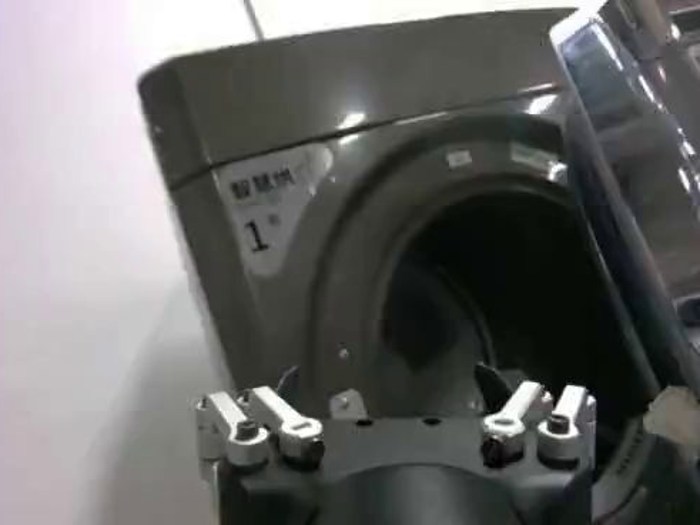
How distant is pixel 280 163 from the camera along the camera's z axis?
0.51 meters

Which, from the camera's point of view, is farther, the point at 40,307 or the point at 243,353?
the point at 40,307

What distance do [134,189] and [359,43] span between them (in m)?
0.90

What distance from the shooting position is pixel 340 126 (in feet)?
1.75

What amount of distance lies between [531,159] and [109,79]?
1.22 meters

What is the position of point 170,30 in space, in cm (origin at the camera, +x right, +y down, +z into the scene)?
(-53.3, -68.9, 142.6)

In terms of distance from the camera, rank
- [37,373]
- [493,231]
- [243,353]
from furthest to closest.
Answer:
1. [37,373]
2. [493,231]
3. [243,353]

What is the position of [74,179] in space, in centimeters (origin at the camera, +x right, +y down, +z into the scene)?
(-69.7, -21.1, 122.2)

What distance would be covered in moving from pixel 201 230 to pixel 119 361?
2.602ft

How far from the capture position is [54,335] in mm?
1106

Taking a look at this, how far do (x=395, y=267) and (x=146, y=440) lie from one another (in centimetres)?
86.3

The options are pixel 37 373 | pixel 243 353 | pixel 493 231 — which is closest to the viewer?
pixel 243 353

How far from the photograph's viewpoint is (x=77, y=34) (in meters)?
1.34

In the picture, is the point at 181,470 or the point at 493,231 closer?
the point at 493,231

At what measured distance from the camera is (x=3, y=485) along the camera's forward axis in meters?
1.00

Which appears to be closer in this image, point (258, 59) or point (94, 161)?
point (258, 59)

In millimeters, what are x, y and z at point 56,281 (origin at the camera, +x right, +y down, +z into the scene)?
(-695, 46, 1140)

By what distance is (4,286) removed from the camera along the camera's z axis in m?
1.11

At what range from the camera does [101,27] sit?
1365mm

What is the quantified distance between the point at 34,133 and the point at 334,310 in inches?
45.00

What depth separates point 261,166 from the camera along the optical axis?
0.50 meters

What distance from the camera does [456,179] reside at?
0.56m

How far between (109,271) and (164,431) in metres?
0.41
